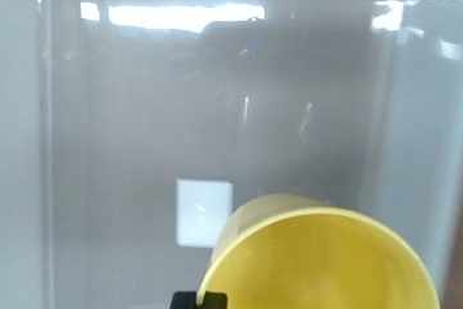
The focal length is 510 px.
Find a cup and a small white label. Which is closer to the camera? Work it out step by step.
Cup: at (325, 287), depth: about 23.3 cm
Small white label: at (204, 201), depth: about 33.3 cm
Depths: 23.3 < 33.3
Answer: cup
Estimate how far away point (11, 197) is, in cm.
31.2
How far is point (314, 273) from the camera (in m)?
0.239
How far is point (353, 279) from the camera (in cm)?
21.8
